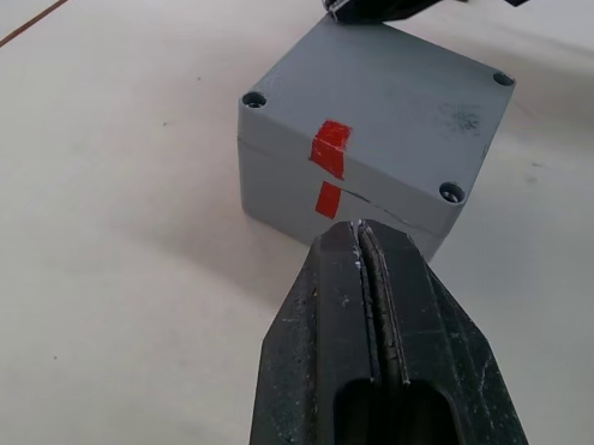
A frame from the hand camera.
How wide does the lid near (x=388, y=109) measure? 7.4 cm
Compute the depth of the lid near (x=388, y=109) in camera coordinates. 15.5 cm
